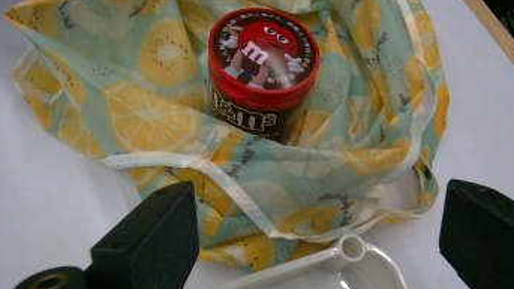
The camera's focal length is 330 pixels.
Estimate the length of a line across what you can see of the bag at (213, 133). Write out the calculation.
True size ≈ 28.3 cm
Edge pixels: (51, 133), (441, 133)
Size in the image = 441 − 51 = 390 px
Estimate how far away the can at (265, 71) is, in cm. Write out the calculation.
True size ≈ 5.9 cm
Edge pixels: (208, 53), (311, 87)
Size in the image = √((311 − 208)² + (87 − 53)²) = 108 px
Depth = focal length × true size / size in the image = 330 × 5.9 / 108 = 18.0 cm
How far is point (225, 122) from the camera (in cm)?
20.2
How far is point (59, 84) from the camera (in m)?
0.221
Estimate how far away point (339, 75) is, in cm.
23.9
